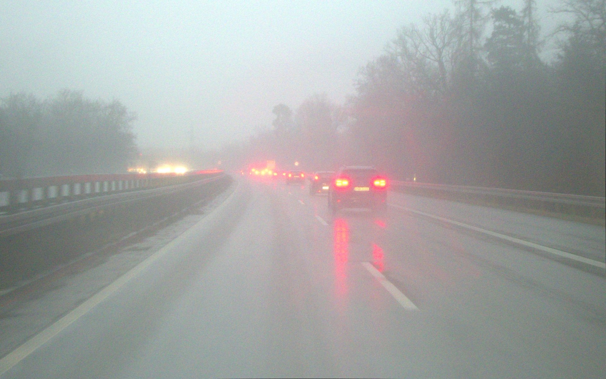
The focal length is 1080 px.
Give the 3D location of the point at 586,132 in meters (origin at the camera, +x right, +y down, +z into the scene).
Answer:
(7.18, -1.33, 27.15)

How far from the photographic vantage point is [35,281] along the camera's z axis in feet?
44.2

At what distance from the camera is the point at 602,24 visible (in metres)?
27.0

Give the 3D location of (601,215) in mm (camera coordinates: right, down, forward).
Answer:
(7565, 741, 27217)

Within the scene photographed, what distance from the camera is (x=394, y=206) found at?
116 feet

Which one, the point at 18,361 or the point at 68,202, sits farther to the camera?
the point at 68,202

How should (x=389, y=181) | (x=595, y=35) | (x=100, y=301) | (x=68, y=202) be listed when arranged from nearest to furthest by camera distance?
1. (x=100, y=301)
2. (x=68, y=202)
3. (x=595, y=35)
4. (x=389, y=181)

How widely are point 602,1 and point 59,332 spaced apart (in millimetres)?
20576

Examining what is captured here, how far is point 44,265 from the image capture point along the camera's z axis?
14.0m

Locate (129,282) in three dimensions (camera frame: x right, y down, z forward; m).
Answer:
(-2.26, 1.28, 14.29)

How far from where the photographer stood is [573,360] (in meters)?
8.95

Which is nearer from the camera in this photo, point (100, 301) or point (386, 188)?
point (100, 301)

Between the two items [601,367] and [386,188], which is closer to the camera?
[601,367]

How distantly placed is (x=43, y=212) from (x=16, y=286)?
6453mm

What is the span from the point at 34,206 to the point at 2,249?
500 cm

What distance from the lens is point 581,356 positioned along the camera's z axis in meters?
9.05

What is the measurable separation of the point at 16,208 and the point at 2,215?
1208mm

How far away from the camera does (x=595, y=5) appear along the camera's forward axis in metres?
27.1

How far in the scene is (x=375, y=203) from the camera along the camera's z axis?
3520cm

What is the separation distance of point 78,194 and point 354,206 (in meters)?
13.8

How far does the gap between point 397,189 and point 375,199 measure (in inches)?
31.0

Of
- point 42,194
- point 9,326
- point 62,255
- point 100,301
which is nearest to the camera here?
point 9,326

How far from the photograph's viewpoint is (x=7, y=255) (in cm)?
1383
